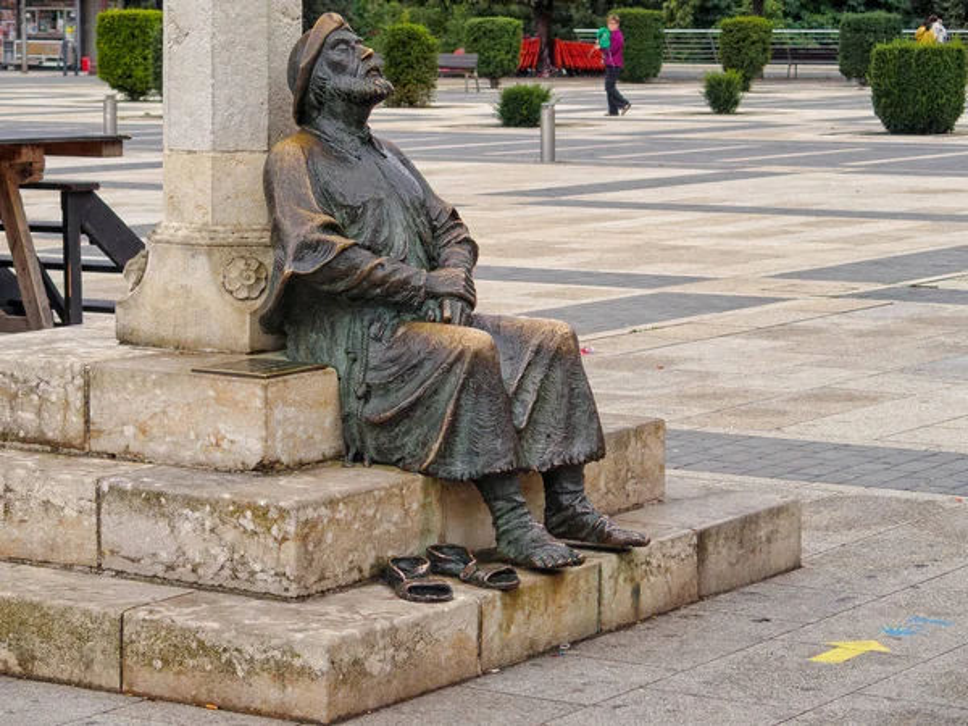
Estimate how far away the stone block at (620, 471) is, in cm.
680.1
